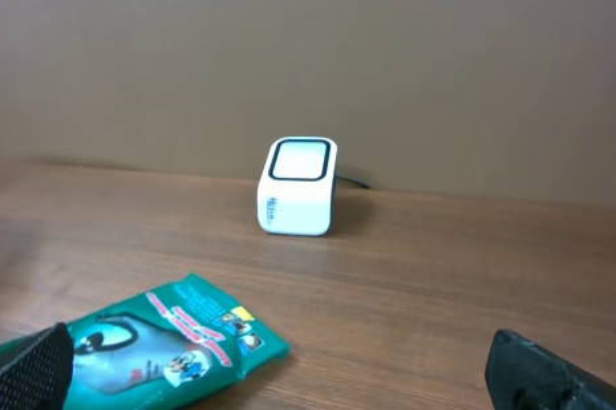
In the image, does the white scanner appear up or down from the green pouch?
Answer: up
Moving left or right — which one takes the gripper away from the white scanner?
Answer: left
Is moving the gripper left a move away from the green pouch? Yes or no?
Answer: No.
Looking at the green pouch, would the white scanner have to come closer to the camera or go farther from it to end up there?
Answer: closer
